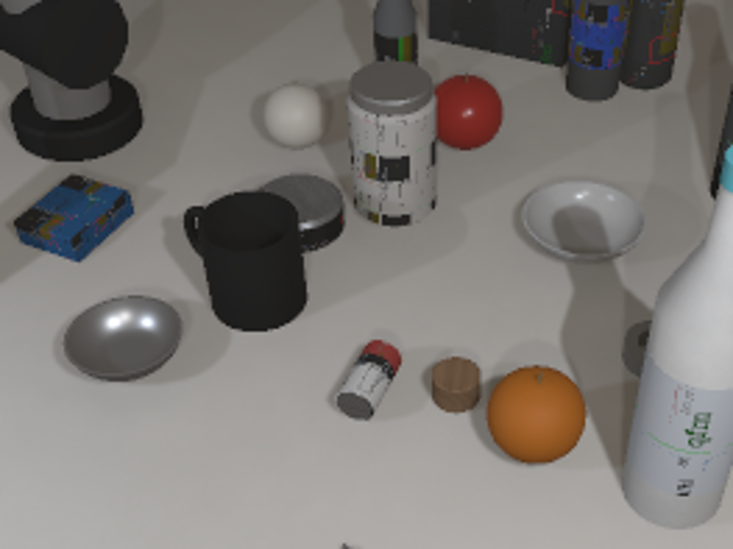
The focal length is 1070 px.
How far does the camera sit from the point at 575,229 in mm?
1018

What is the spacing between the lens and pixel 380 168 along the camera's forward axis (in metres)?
0.990

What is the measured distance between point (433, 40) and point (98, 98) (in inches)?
15.87

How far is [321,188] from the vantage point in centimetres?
103.1

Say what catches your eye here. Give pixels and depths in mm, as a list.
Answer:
- bowl (124, 338): 932 mm
- jar (394, 143): 970 mm

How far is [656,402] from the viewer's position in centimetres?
69.4

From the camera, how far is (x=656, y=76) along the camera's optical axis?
1.192m

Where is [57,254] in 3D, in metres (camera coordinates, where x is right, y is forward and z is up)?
(-0.281, 1.025, 0.017)

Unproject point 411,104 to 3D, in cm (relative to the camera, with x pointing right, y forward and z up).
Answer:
(4.1, 95.2, 14.9)

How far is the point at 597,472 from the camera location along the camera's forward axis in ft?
2.627

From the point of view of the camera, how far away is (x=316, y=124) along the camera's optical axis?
1.107m

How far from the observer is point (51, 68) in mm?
1062
